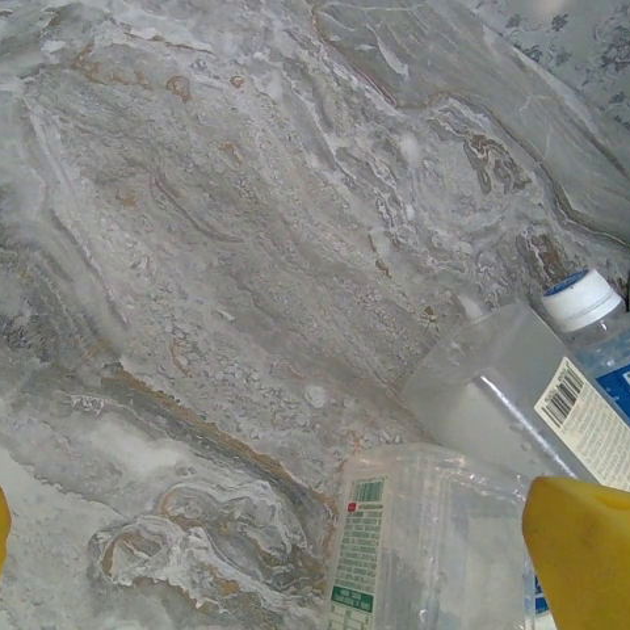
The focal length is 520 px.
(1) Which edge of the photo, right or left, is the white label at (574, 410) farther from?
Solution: left
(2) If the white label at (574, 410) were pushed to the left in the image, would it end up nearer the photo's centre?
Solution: yes
